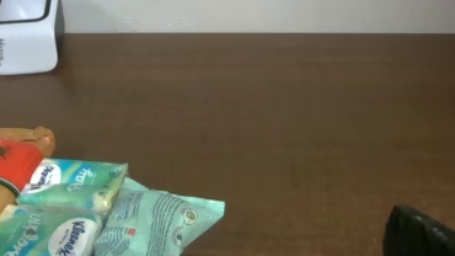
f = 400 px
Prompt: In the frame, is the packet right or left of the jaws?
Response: left

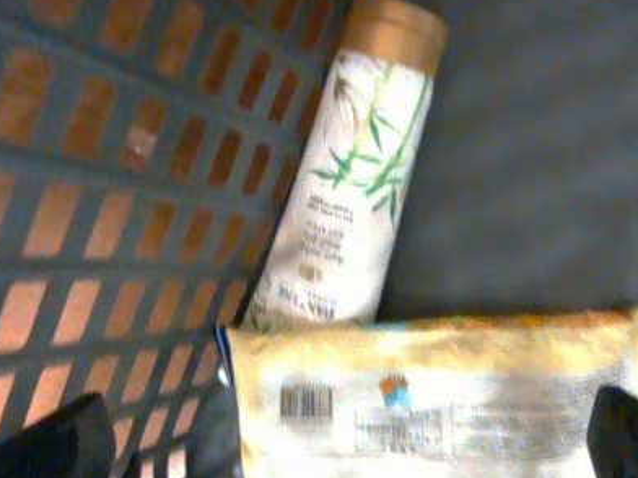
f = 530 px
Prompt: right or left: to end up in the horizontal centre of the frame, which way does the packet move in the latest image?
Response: left

